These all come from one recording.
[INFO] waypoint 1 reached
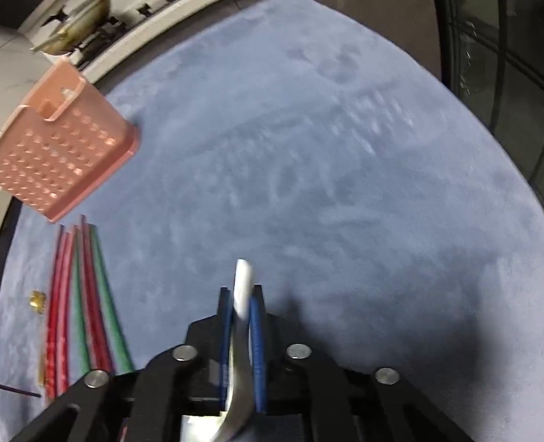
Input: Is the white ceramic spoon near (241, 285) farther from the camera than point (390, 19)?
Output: no
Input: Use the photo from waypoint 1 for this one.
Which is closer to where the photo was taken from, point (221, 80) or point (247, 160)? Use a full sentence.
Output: Between point (221, 80) and point (247, 160), the one closer to the camera is point (247, 160).
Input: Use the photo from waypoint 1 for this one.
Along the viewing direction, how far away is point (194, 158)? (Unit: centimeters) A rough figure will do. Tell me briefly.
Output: The depth of point (194, 158) is 25 centimeters.
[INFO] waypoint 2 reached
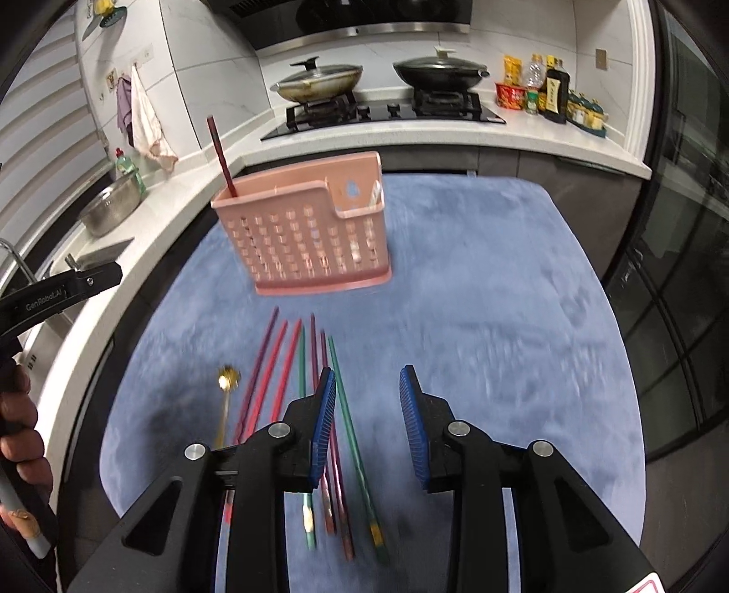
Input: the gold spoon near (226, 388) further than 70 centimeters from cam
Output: no
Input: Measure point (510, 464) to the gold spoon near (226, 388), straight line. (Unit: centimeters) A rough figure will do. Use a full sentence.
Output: Going straight from point (510, 464) to the gold spoon near (226, 388) covers 30 centimeters.
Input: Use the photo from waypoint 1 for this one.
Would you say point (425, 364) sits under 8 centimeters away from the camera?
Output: no
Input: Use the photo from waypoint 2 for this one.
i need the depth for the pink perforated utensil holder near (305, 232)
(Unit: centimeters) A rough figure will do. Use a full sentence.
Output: The distance from the camera to the pink perforated utensil holder near (305, 232) is 29 centimeters.
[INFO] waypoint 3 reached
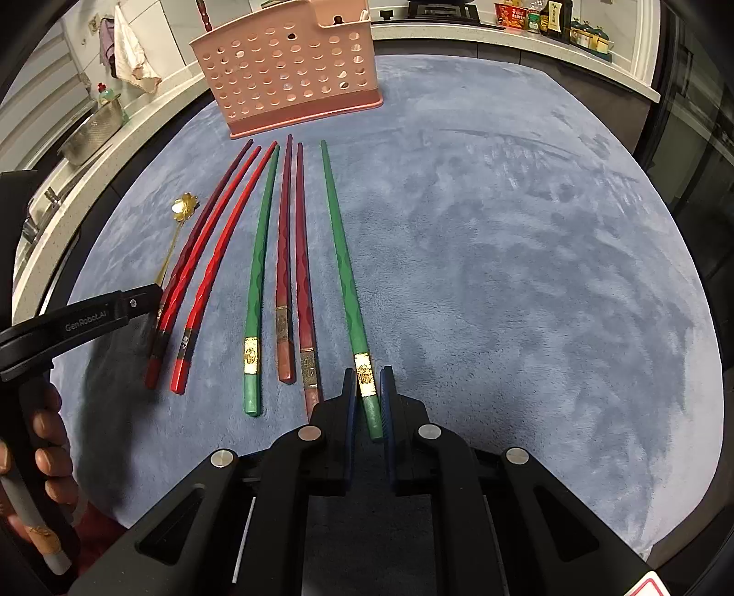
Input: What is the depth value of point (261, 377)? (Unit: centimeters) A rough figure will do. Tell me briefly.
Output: Along the camera's viewing axis, point (261, 377) is 13 centimeters out.
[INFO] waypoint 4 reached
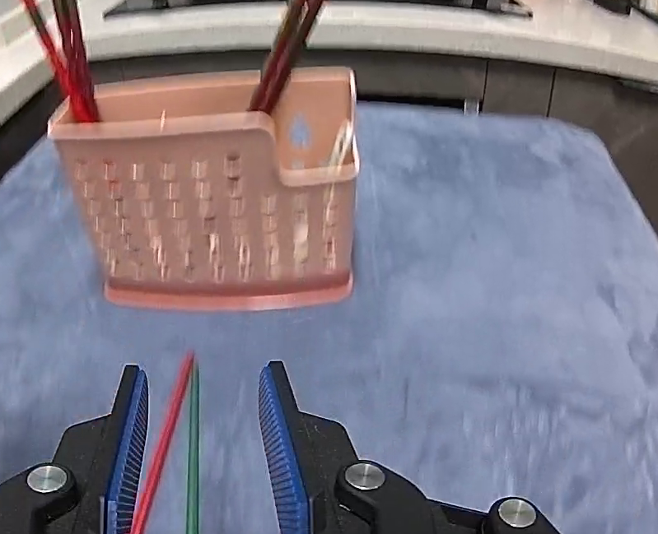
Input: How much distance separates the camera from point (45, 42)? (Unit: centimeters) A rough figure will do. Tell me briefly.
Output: The depth of point (45, 42) is 27 centimeters.
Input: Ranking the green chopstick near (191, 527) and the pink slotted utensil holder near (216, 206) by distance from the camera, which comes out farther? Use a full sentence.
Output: Of the green chopstick near (191, 527) and the pink slotted utensil holder near (216, 206), the more remote from the camera is the pink slotted utensil holder.
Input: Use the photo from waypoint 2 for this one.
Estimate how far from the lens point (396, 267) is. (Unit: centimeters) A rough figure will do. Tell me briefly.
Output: The depth of point (396, 267) is 37 centimeters.
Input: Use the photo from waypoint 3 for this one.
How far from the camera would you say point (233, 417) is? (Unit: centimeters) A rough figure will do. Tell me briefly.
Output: The distance from the camera to point (233, 417) is 13 centimeters.
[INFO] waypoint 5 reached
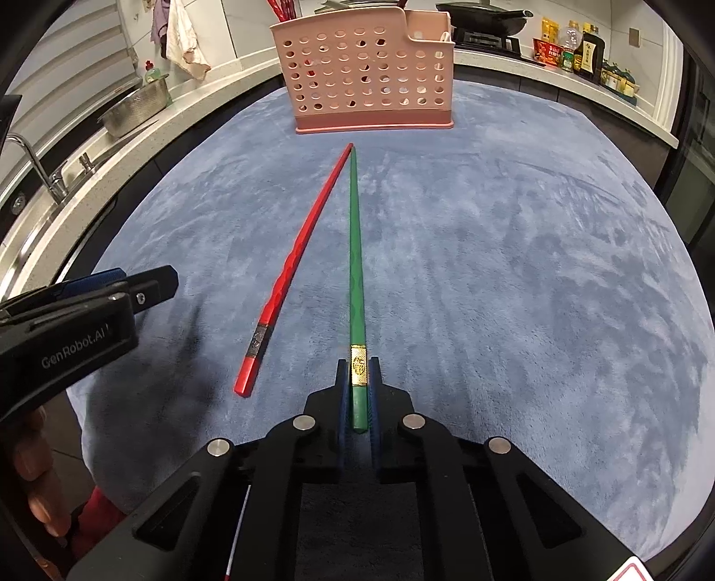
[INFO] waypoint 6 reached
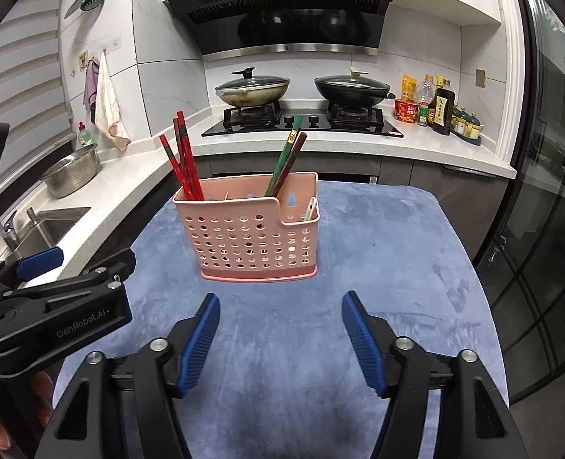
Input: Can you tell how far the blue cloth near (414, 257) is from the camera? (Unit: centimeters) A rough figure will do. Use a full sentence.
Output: The blue cloth near (414, 257) is at a depth of 38 centimeters.
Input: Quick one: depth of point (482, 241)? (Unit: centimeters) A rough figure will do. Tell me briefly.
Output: The image puts point (482, 241) at a depth of 86 centimeters.
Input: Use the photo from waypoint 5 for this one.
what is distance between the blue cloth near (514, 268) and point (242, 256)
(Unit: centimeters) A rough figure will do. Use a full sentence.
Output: The Euclidean distance from the blue cloth near (514, 268) to point (242, 256) measures 18 centimeters.
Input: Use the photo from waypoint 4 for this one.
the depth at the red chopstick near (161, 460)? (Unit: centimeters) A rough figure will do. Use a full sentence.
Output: Measured from the camera, the red chopstick near (161, 460) is 27 centimeters away.
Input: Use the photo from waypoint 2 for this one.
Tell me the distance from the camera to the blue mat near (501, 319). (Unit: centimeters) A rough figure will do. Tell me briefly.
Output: The blue mat near (501, 319) sits 30 centimeters from the camera.
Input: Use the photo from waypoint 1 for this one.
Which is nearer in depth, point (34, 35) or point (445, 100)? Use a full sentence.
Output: For point (34, 35) versus point (445, 100), closer to the camera is point (445, 100).
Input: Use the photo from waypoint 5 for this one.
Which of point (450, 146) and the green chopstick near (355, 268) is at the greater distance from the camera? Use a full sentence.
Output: In terms of distance to the camera, between point (450, 146) and the green chopstick near (355, 268) the larger belongs to point (450, 146).
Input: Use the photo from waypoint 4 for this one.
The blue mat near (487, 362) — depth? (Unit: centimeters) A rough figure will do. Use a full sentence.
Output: The camera is separated from the blue mat near (487, 362) by 33 centimeters.
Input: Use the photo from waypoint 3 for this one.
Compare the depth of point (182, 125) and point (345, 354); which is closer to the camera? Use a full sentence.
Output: For point (182, 125) versus point (345, 354), closer to the camera is point (345, 354).
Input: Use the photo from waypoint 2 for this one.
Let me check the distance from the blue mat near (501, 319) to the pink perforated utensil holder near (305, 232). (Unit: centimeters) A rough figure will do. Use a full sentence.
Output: The Euclidean distance from the blue mat near (501, 319) to the pink perforated utensil holder near (305, 232) measures 24 centimeters.
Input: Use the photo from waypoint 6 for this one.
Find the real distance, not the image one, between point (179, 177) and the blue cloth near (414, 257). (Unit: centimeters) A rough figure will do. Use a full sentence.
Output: distance from point (179, 177) to the blue cloth near (414, 257) is roughly 40 centimeters
